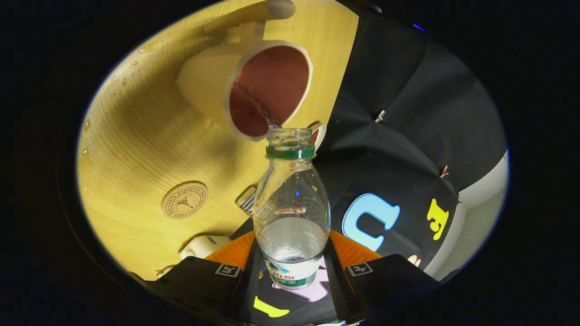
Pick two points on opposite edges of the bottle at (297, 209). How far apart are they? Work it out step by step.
Real size: about 5.4 cm
Edges: (253, 209), (329, 209)
Size in pixels = 329 - 253 = 76 px
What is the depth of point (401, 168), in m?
0.768
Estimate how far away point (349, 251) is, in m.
0.092
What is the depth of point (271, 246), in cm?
9.7
